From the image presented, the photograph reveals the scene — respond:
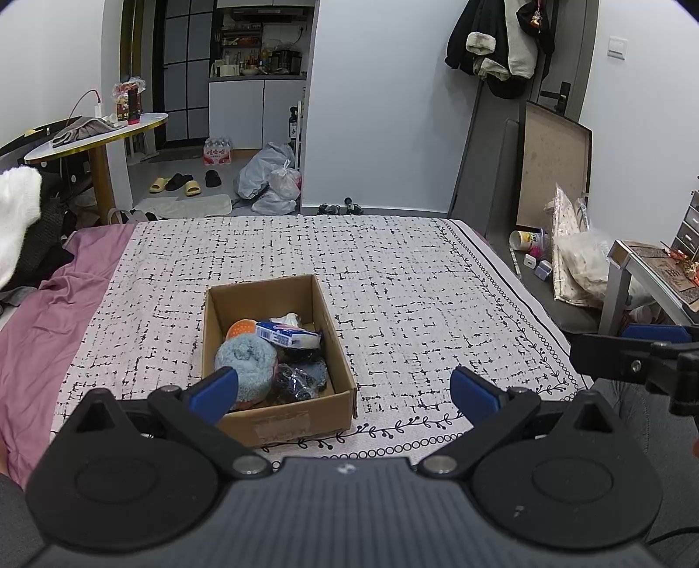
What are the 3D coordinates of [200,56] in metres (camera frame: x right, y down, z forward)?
(-1.389, -2.265, 2.286)

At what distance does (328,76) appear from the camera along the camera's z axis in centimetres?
133.5

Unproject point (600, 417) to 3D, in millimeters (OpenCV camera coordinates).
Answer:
(71, 35, 64)

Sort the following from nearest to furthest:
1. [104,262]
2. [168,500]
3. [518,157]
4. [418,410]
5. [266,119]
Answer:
[168,500]
[418,410]
[104,262]
[518,157]
[266,119]

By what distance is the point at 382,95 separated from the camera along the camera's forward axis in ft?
4.70

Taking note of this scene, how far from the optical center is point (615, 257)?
435mm

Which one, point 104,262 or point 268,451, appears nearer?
point 268,451

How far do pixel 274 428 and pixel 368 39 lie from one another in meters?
1.66

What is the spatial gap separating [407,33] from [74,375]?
180.6 centimetres

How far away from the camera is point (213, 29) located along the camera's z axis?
2107 mm

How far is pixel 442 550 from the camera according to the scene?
0.121 ft

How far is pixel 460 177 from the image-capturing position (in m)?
1.76

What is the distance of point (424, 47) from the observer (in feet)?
4.17

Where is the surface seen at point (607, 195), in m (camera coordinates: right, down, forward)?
(0.894, -0.327, 0.800)

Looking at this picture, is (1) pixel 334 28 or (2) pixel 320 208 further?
(2) pixel 320 208

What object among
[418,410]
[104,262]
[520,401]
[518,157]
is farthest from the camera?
[518,157]

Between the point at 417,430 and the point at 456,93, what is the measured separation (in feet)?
5.66

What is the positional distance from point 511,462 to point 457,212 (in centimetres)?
195.4

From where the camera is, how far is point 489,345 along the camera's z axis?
522mm

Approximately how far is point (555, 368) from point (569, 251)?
0.41 m

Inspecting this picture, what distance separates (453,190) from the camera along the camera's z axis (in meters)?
1.84

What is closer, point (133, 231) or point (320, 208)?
point (133, 231)

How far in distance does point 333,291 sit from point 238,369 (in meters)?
0.28
